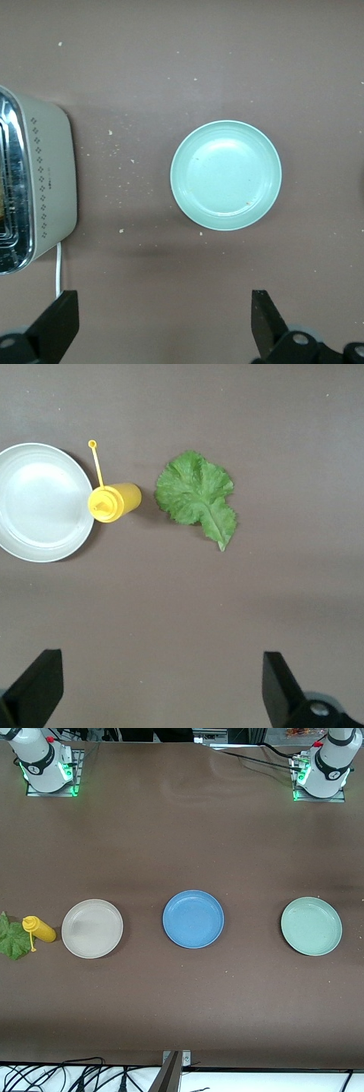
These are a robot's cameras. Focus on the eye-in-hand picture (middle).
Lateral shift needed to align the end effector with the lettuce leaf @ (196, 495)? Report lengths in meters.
Approximately 0.029 m right.
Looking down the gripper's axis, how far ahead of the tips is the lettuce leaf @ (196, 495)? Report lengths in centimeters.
Around 40.9 cm to go.
